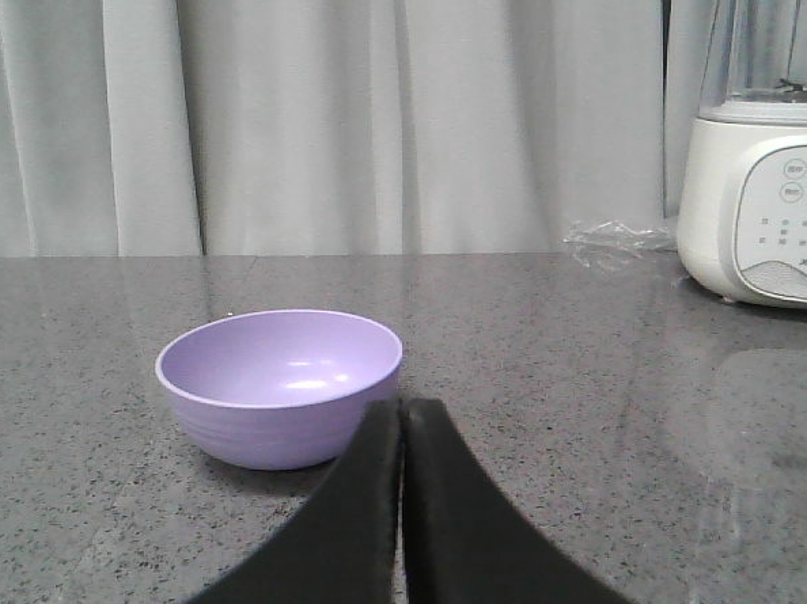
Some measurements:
Query: Determine how far the end effector tips are from the lavender bowl. Report lengths in centimetres.
Result: About 31.0 centimetres
